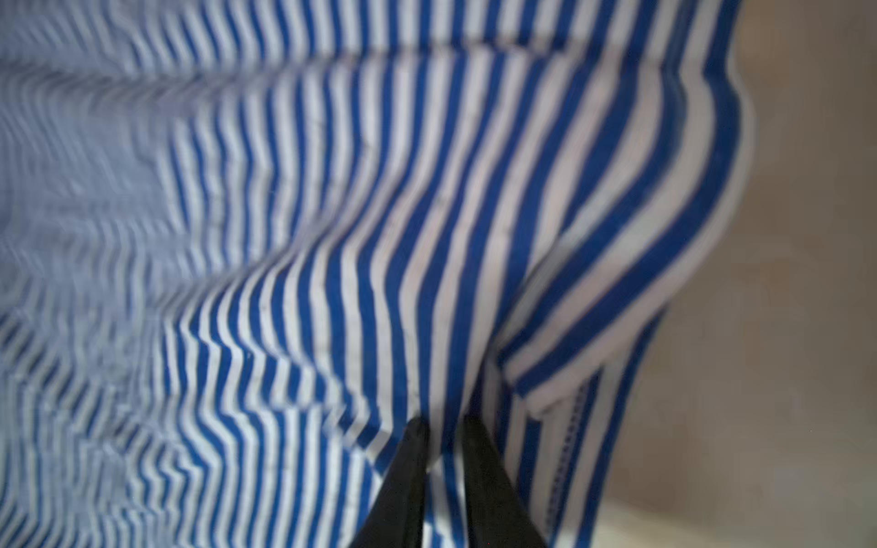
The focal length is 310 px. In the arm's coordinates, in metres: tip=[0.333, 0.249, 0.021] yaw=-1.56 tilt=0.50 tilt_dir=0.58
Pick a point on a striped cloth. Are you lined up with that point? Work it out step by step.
Striped cloth: at (345, 218)
Where the gripper would land: (442, 438)
Offset right in the image ≈ -0.029 m
Offset up in the image ≈ 0.064 m
Image right, in the arm's axes = (cos(yaw), sin(yaw)) = (cos(-1.56), sin(-1.56)) = (0.011, -1.000)
Image up, in the arm's axes = (-sin(yaw), cos(yaw)) = (1.000, 0.011)
Move = offset right * image right + offset up * image up = -0.029 * (0.011, -1.000) + 0.064 * (1.000, 0.011) = (0.064, 0.030) m
Goal = tip + move = (0.333, 0.249) + (0.064, 0.030) = (0.397, 0.279) m
Distance to move = sqrt(0.064^2 + 0.030^2) = 0.071 m
Lined up (within 0.02 m)? 0.071 >= 0.02, so no
